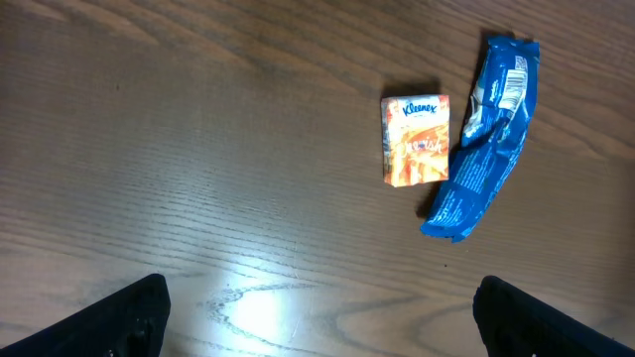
(1) Planning a pinch grasp on the small orange tissue pack: how wide is it?
Solution: About 55 mm
